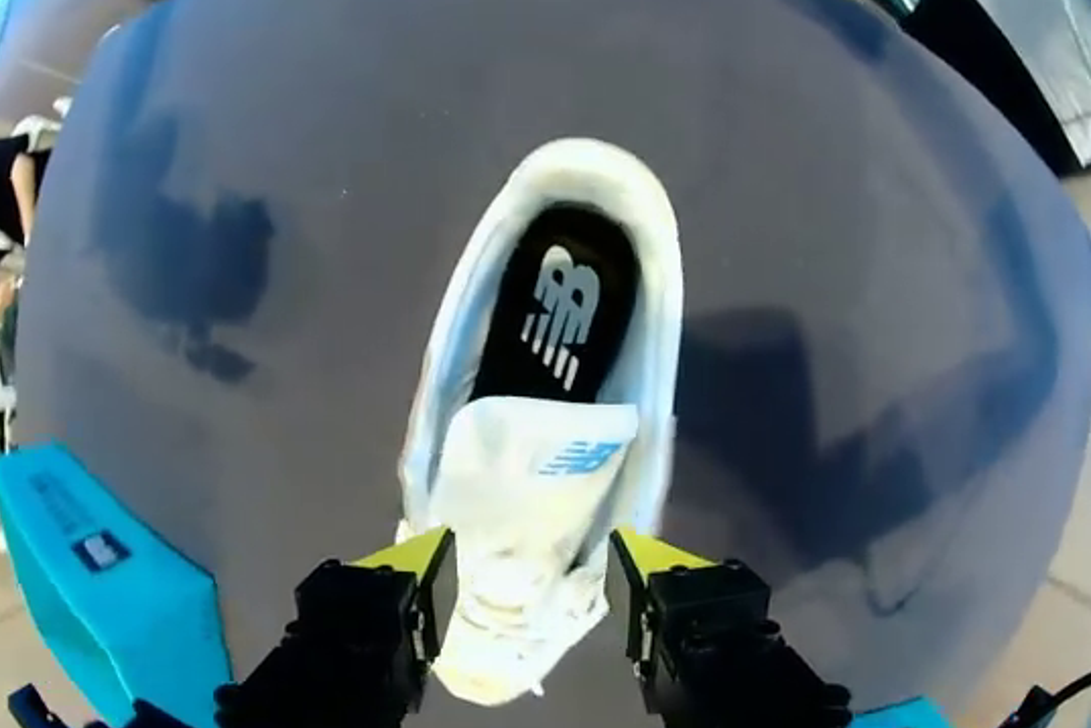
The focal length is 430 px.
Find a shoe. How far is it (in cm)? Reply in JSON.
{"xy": [541, 426], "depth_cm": 12.5}
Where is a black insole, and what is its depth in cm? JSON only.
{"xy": [563, 314], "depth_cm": 19.1}
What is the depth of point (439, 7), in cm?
22.6
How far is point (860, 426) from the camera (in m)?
0.22
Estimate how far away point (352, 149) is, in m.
0.24
